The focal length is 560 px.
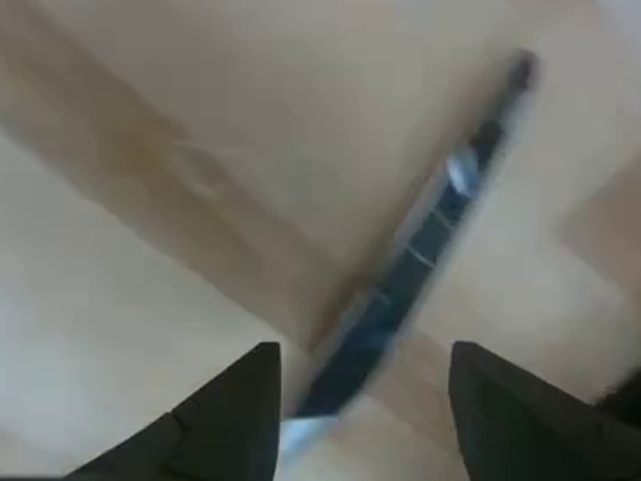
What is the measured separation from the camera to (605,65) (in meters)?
0.114

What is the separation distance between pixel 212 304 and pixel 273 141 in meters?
0.037

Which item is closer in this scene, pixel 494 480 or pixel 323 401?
pixel 494 480

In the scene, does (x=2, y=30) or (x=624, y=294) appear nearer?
(x=2, y=30)

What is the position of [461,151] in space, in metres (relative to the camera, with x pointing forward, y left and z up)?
(0.116, -0.028, 0.018)

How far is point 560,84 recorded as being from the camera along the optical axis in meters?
0.114

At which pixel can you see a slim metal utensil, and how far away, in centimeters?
(422, 273), 12.8 centimeters

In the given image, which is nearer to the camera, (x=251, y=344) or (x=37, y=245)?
(x=37, y=245)

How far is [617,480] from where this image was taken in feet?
0.191

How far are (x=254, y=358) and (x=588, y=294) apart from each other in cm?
9.2

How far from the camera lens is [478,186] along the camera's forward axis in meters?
0.121

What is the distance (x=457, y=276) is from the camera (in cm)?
13.1

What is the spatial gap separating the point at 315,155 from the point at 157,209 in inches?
1.25

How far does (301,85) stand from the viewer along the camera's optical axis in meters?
0.103

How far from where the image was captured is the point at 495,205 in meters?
0.124

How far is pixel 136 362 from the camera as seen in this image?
0.122m

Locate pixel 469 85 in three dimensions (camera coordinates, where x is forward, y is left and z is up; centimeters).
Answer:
(11.0, -2.9, 2.9)

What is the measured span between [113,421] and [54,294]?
36 mm
